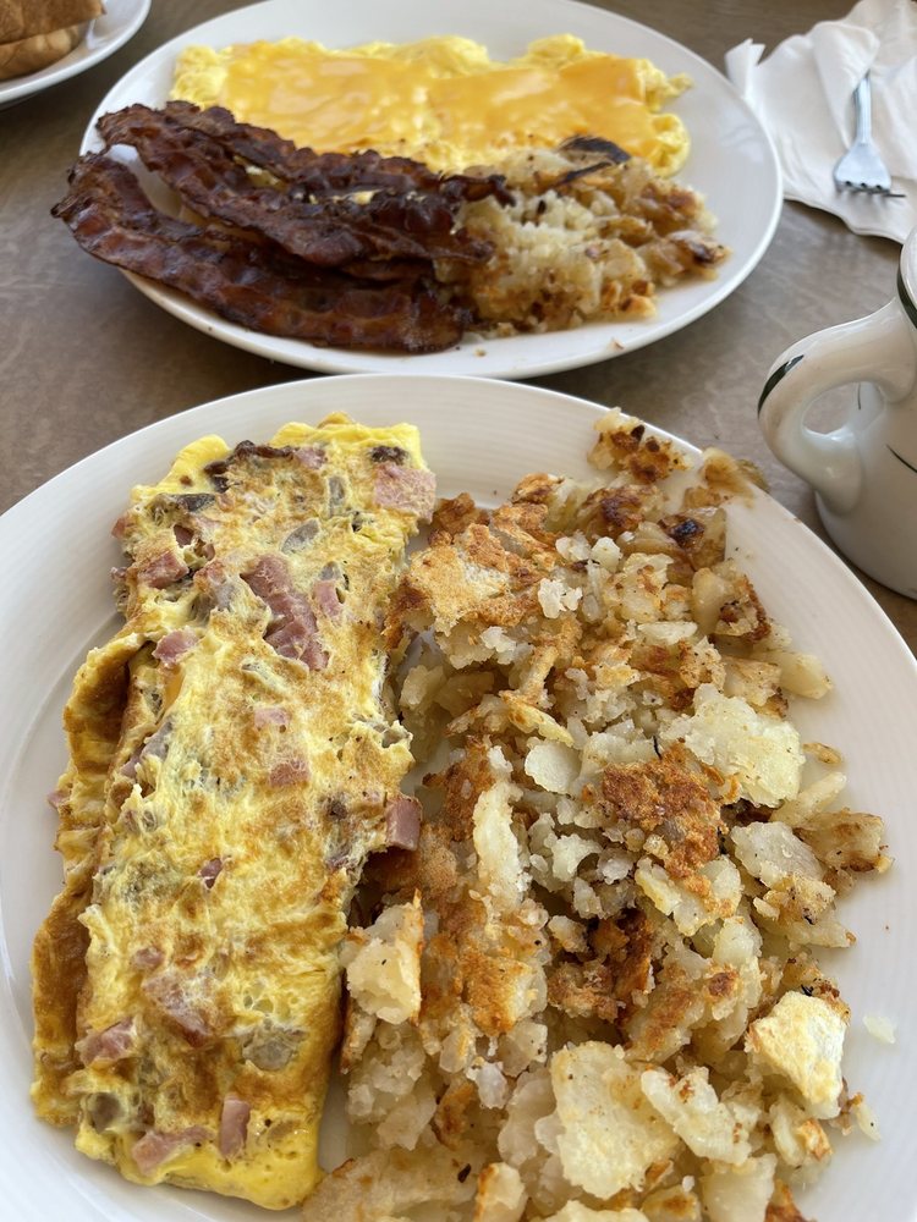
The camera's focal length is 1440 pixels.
> Determine the physical width of the diced ham piece at pixel column 287, row 614. In mm, please. Use a full sentence.
The estimated width of the diced ham piece at pixel column 287, row 614 is 14mm.
> Distance between the fork at pixel column 863, row 153 and the folded omelette at pixel column 229, row 807 please
In mm, please. Use a full sentence.
From the fork at pixel column 863, row 153 to the folded omelette at pixel column 229, row 807 it is 374mm.
> Not the length, the width: how wide is the folded omelette at pixel column 229, row 807 (mm)? Use a full sentence.
Width-wise, the folded omelette at pixel column 229, row 807 comes in at 86mm.
> Determine whether the crispy bacon at pixel column 247, row 271 is narrower than 13mm. (Y/N)
N.
> Longest side of the crispy bacon at pixel column 247, row 271 — how long (mm)? Use a full sentence.
The span of the crispy bacon at pixel column 247, row 271 along its longest direction is 137mm.
> longest dimension the diced ham piece at pixel column 287, row 614
In mm, please. Use a full sentence.
Along its longest axis, the diced ham piece at pixel column 287, row 614 measures 32mm.
> How far does the camera sit from the folded omelette at pixel column 229, row 807 (mm)? Use a full sentence.
From the lens, the folded omelette at pixel column 229, row 807 is about 346mm away.
> What is the true 3D distance from the diced ham piece at pixel column 287, row 614 to the crispy bacon at pixel column 247, row 271 (mm)? Use a full sentence.
The distance from the diced ham piece at pixel column 287, row 614 to the crispy bacon at pixel column 247, row 271 is 154mm.
